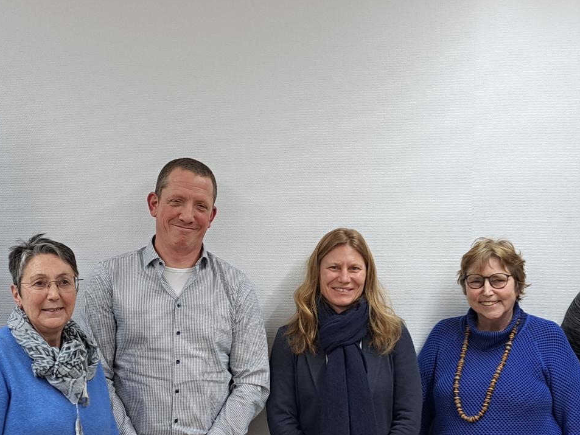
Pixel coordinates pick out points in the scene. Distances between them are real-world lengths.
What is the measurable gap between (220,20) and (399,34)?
664mm

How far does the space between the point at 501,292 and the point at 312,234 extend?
2.30 ft

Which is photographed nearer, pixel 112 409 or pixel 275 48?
pixel 112 409

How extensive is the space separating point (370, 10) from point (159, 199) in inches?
43.4

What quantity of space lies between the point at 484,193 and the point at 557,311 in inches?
20.9

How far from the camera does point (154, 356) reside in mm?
2478

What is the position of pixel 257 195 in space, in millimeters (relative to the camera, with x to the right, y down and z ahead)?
(-117, -75, 2908)

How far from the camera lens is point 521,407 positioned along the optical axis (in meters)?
2.56

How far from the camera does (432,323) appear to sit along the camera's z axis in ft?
9.74

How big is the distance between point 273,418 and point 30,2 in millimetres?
1649

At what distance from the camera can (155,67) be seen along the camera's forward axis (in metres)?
2.89

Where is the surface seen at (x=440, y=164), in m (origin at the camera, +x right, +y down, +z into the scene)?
(0.56, -0.19, 3.03)

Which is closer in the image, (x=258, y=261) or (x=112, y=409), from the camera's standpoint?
(x=112, y=409)

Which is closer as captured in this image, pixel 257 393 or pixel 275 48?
pixel 257 393

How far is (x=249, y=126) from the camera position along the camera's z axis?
2.92 m

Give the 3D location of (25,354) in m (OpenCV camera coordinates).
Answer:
(-0.68, 0.35, 2.01)

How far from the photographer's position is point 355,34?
3.03 m

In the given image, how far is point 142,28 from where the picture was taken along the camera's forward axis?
114 inches

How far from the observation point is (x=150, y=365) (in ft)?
8.11

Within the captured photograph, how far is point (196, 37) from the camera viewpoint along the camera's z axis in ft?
9.60

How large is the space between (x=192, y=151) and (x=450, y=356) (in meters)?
1.15
